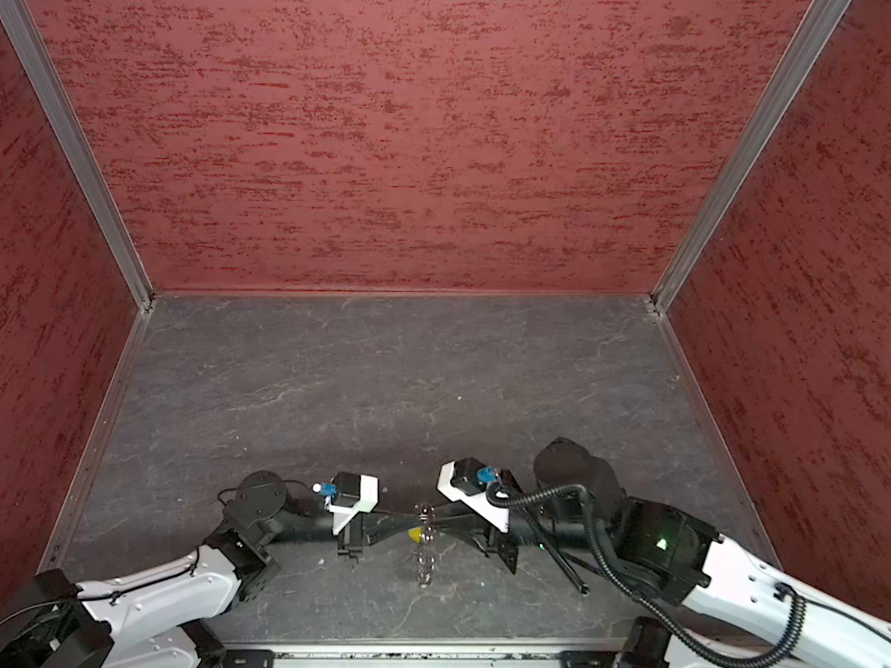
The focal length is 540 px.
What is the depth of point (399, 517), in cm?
66.1
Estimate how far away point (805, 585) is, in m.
0.47
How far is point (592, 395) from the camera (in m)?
1.07
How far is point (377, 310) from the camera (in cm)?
121.7
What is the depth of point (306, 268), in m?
1.22
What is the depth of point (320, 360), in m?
1.12
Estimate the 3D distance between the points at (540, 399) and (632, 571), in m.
0.58
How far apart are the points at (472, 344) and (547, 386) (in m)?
0.18
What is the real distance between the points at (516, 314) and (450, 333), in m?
0.16
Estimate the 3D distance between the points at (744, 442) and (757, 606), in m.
0.65
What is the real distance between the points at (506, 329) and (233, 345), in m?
0.59
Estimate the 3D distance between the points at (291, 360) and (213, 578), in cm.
58.4
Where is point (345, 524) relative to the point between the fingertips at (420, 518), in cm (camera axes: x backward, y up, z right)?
5.0, 0.9, -9.1
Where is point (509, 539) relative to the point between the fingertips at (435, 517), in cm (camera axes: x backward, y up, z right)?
7.7, 0.0, 7.4
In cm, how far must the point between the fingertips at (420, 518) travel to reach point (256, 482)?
21.0
